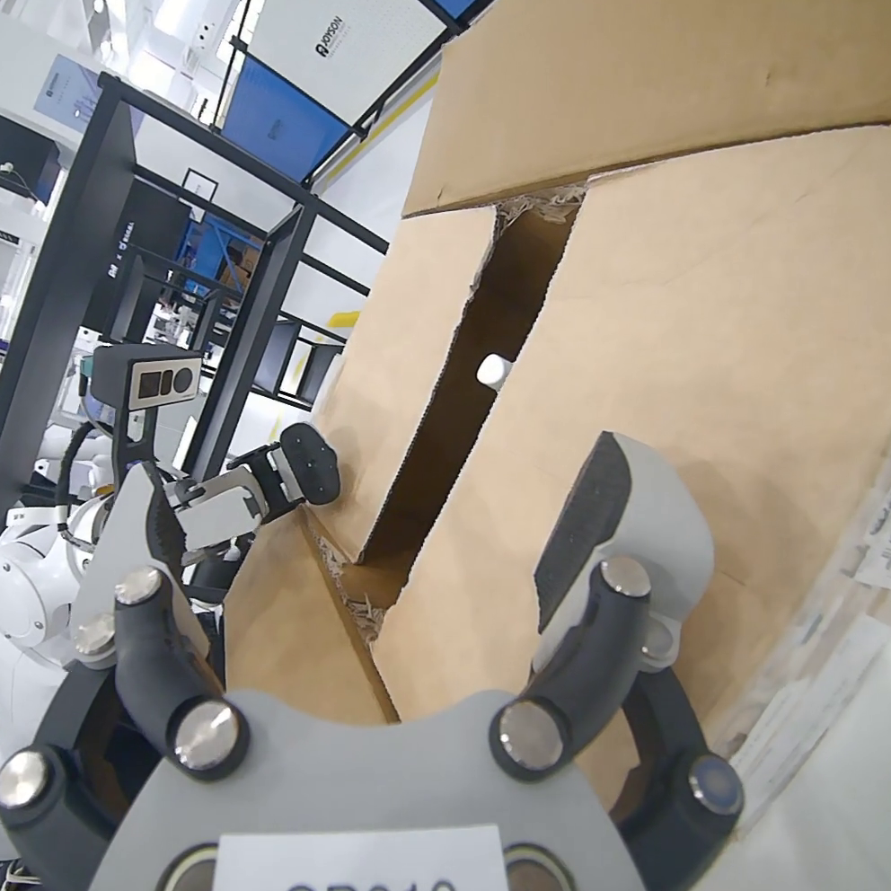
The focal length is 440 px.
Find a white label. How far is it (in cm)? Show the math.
Position in the image: (432, 860)
Edges: (217, 860), (503, 860)
Apparent size = 503 − 217 = 286 px
Physical size ≈ 3.6 cm
Depth = focal length × physical size ÷ apparent size = 440 × 3.6 ÷ 286 = 5.5 cm
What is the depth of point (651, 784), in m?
0.067
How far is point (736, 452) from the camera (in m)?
0.107
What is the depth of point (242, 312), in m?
1.050
